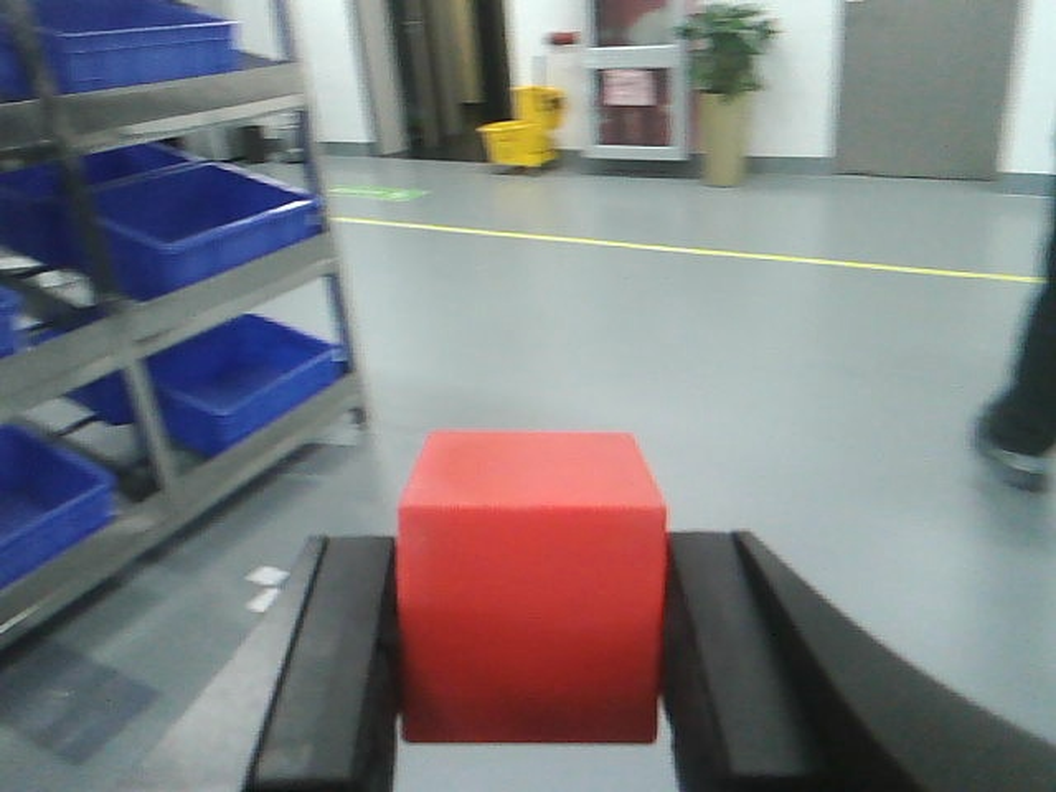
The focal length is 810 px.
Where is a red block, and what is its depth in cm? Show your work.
Pixel: (533, 537)
Endpoints: (531, 433), (531, 741)
Size in the image = 741 - 433 = 308 px
True size ~ 4.0 cm
Depth = focal length * true size / size in the image = 810 * 4.0 / 308 = 10.5 cm
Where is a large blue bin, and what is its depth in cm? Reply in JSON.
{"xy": [35, 528], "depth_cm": 147.4}
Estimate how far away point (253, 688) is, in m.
0.081
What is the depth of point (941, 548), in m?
1.682
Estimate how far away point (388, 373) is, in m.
2.620
